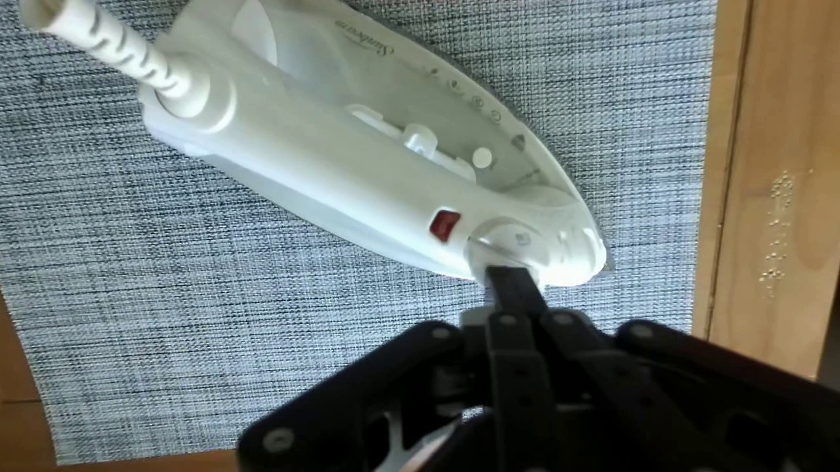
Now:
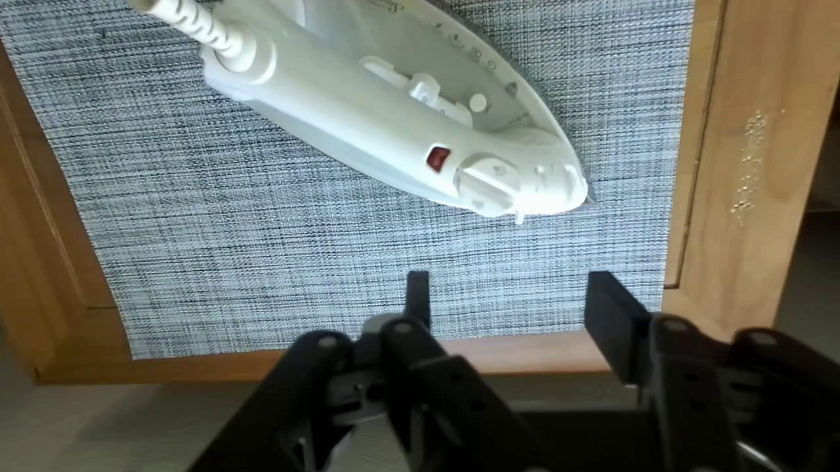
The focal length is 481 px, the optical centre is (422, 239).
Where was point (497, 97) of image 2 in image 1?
[504, 151]
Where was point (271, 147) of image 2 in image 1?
[237, 209]
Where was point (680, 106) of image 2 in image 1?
[700, 165]
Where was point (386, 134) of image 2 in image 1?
[377, 195]
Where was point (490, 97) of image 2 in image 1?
[495, 151]
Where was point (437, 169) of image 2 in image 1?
[443, 238]
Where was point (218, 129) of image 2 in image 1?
[175, 189]
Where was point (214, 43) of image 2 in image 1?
[150, 79]
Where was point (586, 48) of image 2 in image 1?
[596, 102]
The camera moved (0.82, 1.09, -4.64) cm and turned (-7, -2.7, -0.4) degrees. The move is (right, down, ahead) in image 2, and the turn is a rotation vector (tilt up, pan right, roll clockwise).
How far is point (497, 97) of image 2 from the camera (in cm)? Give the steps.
Match in image 1: (504, 151)
Lens distortion: small
Corrected for the turn = (504, 151) rotated by (7, 2.7, 0.4) degrees = (531, 88)
Parallax in x = 531 - 497 = 34 px
Pixels from centre = 531 - 422 = 109 px
Depth = (focal length * move right - pixels from centre * move ahead) / parallax = (481 * 0.82 - 109 * (-4.64)) / 34 = (394.42 - (-505.76)) / 34 = 900.18 / 34 = 26.5 cm
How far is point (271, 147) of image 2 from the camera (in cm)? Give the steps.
Match in image 1: (237, 209)
Lens distortion: small
Corrected for the turn = (237, 209) rotated by (7, 2.7, 0.4) degrees = (260, 149)
Parallax in x = 260 - 271 = -11 px
Pixels from centre = 260 - 422 = -162 px
Depth = (focal length * move right - pixels from centre * move ahead) / parallax = (481 * 0.82 - (-162) * (-4.64)) / (-11) = (394.42 - 751.68) / (-11) = -357.26 / (-11) = 32.5 cm
